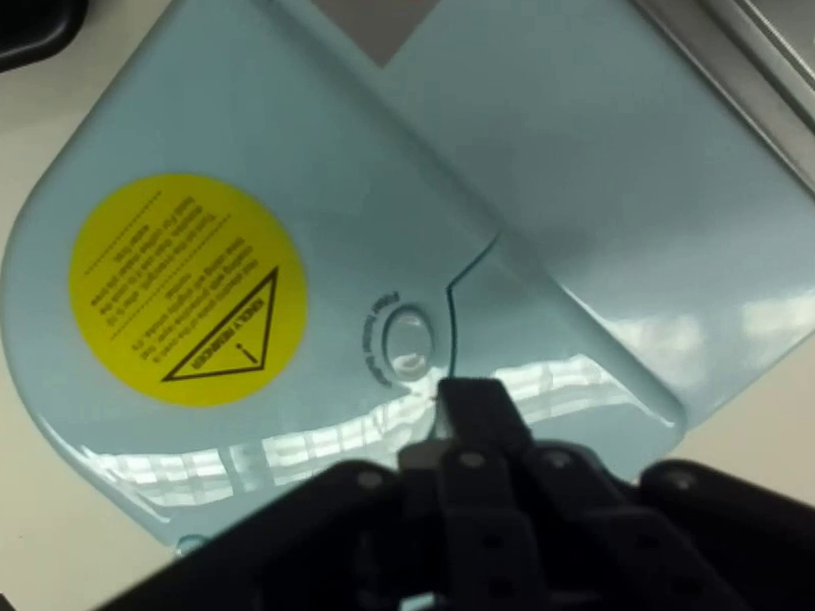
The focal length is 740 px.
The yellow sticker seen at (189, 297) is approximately 6.4 centimetres in width.
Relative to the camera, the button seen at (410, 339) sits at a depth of 19.6 centimetres.
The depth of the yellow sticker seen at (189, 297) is 19.8 centimetres.
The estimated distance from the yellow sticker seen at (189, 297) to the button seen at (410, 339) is 6.0 centimetres.
